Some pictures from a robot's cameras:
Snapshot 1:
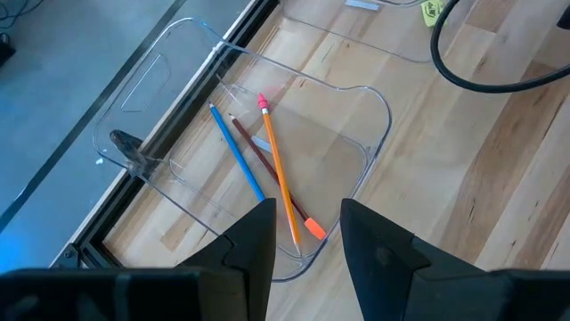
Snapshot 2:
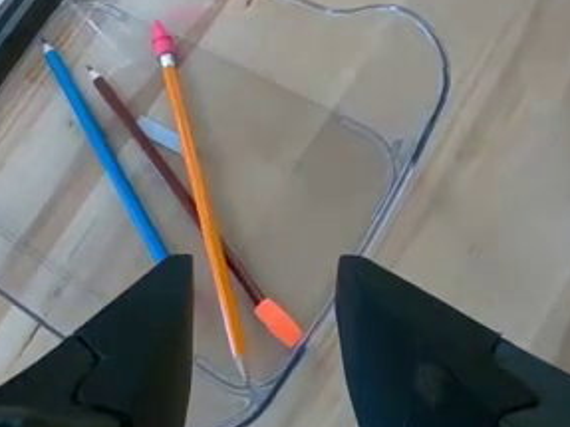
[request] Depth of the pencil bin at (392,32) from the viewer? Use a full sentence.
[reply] The distance between the lens and the pencil bin at (392,32) is 0.347 meters.
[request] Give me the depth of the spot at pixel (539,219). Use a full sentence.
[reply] Seen from the camera, the spot at pixel (539,219) lies at a depth of 0.314 meters.
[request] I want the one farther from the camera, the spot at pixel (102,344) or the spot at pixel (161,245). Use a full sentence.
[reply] Between the spot at pixel (102,344) and the spot at pixel (161,245), the more distant from the lens is the spot at pixel (161,245).
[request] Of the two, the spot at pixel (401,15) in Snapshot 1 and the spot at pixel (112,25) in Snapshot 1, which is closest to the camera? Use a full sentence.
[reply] Of the spot at pixel (401,15) in Snapshot 1 and the spot at pixel (112,25) in Snapshot 1, the shallower in depth is the spot at pixel (401,15) in Snapshot 1.
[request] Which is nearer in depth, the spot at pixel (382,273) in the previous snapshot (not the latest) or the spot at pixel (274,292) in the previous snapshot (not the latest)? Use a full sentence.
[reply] Of the two, the spot at pixel (382,273) in the previous snapshot (not the latest) and the spot at pixel (274,292) in the previous snapshot (not the latest), the one nearest the camera is the spot at pixel (382,273) in the previous snapshot (not the latest).
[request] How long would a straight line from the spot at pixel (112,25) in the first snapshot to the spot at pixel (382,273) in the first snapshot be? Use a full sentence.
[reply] The distance separating the spot at pixel (112,25) in the first snapshot and the spot at pixel (382,273) in the first snapshot is roughly 2.334 meters.
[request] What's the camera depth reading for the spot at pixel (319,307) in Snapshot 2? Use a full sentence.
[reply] From where the picture was taken, the spot at pixel (319,307) in Snapshot 2 is about 0.318 meters away.
